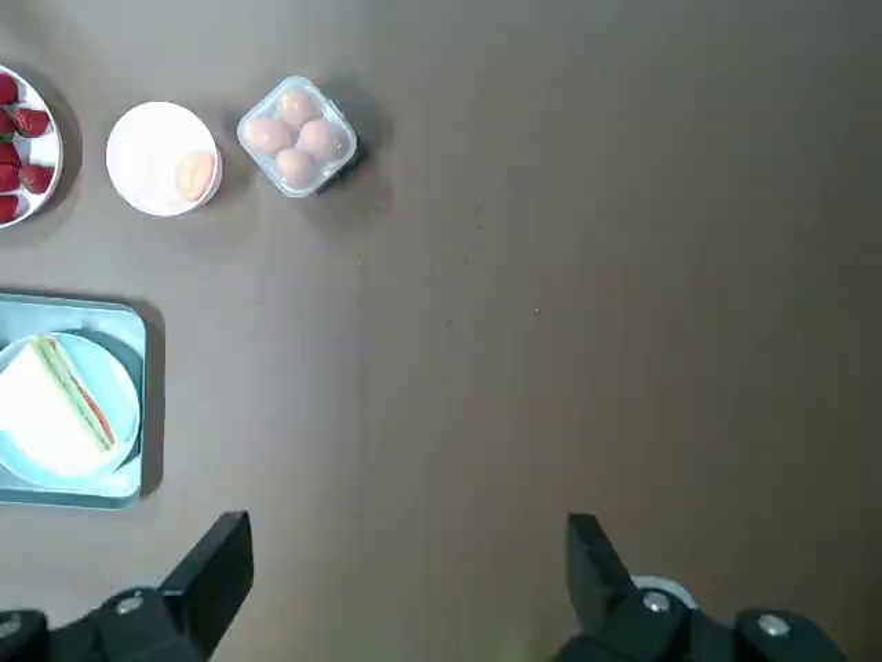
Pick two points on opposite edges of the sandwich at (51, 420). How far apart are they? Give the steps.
Real span ≈ 15.7 cm
Edge pixels: (14, 358), (83, 474)
Span in the image = sqrt((83 - 14)^2 + (474 - 358)^2) = 135 px
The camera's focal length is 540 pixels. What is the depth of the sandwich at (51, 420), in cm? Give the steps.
Distance = focal length * real span / span in the image = 540 * 15.7 / 135 = 62.8 cm
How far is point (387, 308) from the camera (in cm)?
62.8
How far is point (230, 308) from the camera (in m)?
0.627
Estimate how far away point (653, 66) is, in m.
0.600
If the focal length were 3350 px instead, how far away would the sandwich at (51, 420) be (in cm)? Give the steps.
Distance = focal length * real span / span in the image = 3350 * 15.7 / 135 = 389.6 cm
